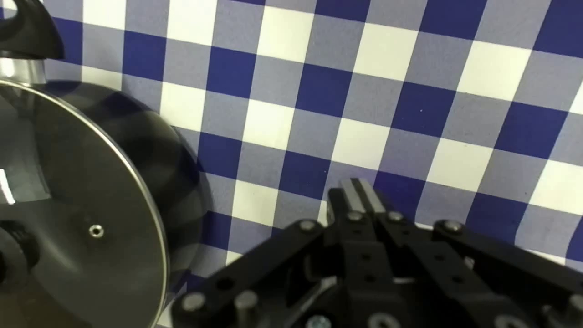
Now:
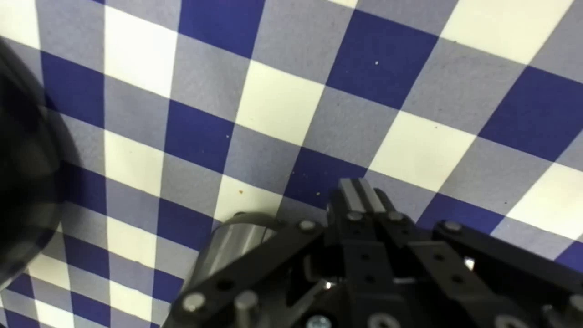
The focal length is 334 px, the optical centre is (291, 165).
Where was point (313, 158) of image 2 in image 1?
[386, 178]
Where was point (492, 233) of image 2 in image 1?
[522, 218]
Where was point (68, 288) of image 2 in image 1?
hidden
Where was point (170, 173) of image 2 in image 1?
[282, 205]
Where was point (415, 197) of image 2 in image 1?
[462, 197]
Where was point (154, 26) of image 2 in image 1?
[280, 106]
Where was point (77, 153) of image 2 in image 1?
[213, 201]
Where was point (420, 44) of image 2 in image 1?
[446, 96]
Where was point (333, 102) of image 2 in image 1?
[396, 137]
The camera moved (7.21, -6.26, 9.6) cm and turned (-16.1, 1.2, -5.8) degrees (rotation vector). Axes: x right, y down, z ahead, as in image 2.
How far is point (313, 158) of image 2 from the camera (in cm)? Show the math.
Match in image 1: (386, 178)
Lens distortion: small
With the camera's turn undone = (386, 178) rotated by (16.1, -1.2, 5.8) degrees = (384, 92)
Parallax in x = 384 − 313 = 71 px
Pixels from centre = 384 − 291 = 93 px
Depth = (focal length × move right − pixels from centre × move ahead) ÷ parallax = (334 × 7.21 − 93 × 9.6) ÷ 71 = (2408.14 − 892.8) ÷ 71 = 1515.34 ÷ 71 = 21.3 cm
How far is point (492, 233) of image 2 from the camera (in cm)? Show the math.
Match in image 1: (522, 218)
Lens distortion: small
With the camera's turn undone = (522, 218) rotated by (16.1, -1.2, 5.8) degrees = (507, 146)
Parallax in y = 146 − 233 = -87 px
Pixels from centre = 146 − 165 = -19 px
Depth = (focal length × move down − pixels from centre × move ahead) ÷ parallax = (334 × (-6.26) − (-19) × 9.6) ÷ (-87) = (-2090.84 − (-182.4)) ÷ (-87) = -1908.44 ÷ (-87) = 21.9 cm
